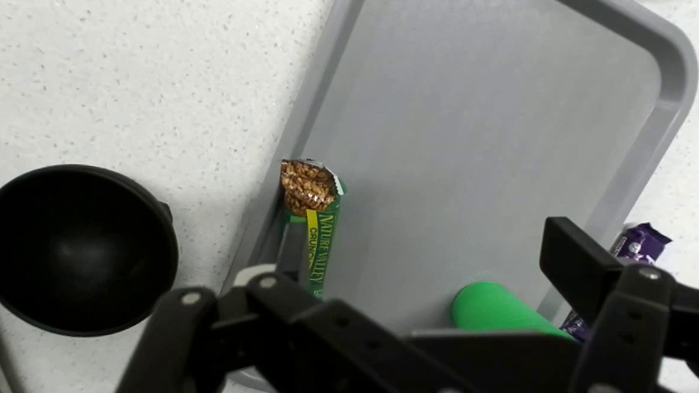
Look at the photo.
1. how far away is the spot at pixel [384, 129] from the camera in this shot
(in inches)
Maybe 13.7in.
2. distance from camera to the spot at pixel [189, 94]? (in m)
0.321m.
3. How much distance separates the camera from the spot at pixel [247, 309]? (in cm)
The camera is 11.0cm from the spot at pixel [247, 309].
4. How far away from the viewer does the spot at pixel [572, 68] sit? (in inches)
Close to 14.0in.
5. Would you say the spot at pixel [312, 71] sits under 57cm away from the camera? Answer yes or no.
yes
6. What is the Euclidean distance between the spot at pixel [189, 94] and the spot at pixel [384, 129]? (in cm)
Somewhere around 15.1cm.
